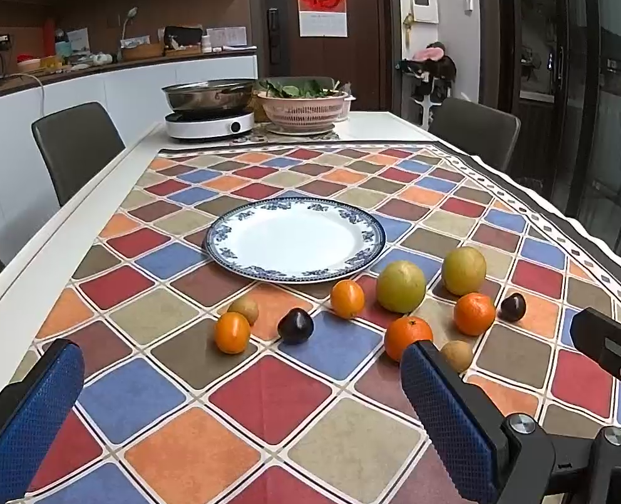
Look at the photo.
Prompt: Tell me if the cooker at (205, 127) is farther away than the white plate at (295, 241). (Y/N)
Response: Y

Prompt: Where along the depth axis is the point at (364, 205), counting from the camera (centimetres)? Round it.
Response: Roughly 58 centimetres.

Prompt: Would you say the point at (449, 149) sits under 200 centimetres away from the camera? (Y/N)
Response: Y

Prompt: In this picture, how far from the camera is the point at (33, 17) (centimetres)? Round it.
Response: Estimated at 147 centimetres.

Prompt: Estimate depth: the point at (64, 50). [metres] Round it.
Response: It's about 1.81 metres away.

